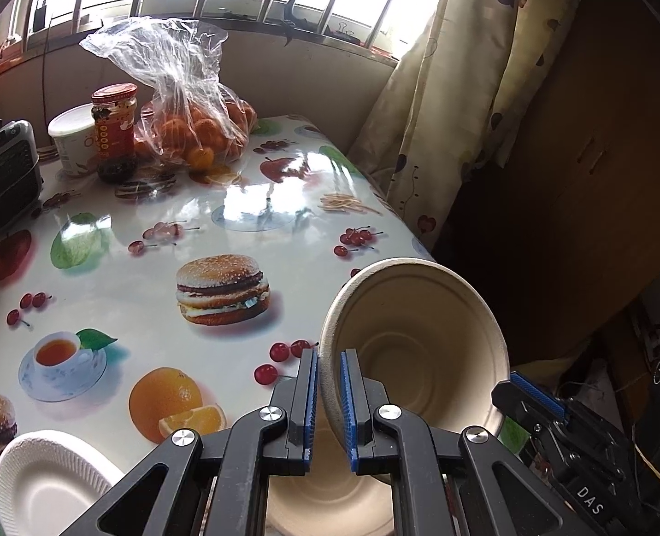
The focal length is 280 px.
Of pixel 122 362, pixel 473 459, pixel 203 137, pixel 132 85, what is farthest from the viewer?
pixel 203 137

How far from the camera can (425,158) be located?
0.532m

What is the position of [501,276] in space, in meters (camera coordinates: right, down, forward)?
(0.600, 0.021, 0.866)

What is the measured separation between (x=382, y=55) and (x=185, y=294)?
28.98 inches

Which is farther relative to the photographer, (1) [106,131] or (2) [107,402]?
(1) [106,131]

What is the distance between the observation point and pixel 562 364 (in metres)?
0.680

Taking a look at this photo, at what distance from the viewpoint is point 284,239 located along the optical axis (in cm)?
33.8

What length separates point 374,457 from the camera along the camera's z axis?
0.064m

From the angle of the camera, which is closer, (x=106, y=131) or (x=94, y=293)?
(x=94, y=293)

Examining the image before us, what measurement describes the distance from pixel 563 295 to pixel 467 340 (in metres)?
0.829

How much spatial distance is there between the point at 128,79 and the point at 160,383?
561 millimetres

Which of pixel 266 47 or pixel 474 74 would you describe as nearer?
pixel 474 74

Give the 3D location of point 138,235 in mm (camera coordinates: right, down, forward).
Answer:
(-217, -40, 267)

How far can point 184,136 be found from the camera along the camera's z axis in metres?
0.333

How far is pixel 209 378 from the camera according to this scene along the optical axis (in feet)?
0.676

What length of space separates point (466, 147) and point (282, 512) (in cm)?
63.0

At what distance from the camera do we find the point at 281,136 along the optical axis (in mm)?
508

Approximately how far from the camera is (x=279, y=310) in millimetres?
273

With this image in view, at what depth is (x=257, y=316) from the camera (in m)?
0.260

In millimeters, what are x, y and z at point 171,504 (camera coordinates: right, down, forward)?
(-35, 51, 38)

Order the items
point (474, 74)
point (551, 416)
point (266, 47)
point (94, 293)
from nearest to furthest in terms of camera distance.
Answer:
point (551, 416) < point (94, 293) < point (474, 74) < point (266, 47)

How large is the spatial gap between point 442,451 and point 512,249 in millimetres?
964

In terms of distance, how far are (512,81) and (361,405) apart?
0.946 metres
